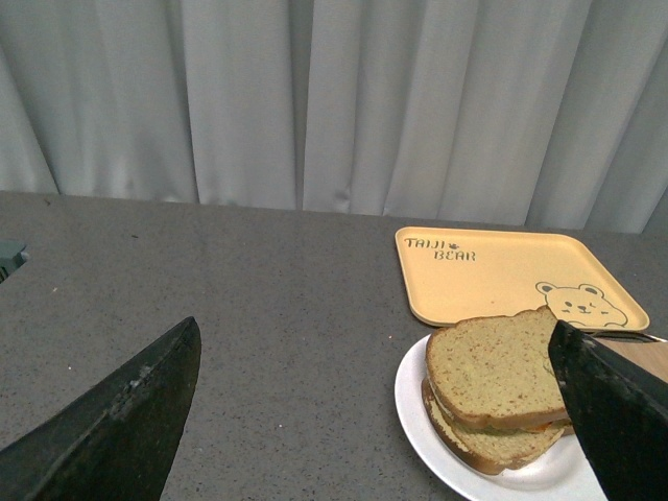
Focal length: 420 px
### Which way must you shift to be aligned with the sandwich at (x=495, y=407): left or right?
right

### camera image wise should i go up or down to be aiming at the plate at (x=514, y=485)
down

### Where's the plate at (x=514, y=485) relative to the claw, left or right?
right

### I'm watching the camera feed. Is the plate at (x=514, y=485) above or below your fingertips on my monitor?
below

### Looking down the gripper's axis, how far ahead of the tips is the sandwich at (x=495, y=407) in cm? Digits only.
15.7

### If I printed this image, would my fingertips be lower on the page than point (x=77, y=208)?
yes

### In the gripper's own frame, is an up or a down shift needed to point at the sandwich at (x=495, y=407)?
down

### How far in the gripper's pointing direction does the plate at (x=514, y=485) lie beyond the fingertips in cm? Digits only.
12.0

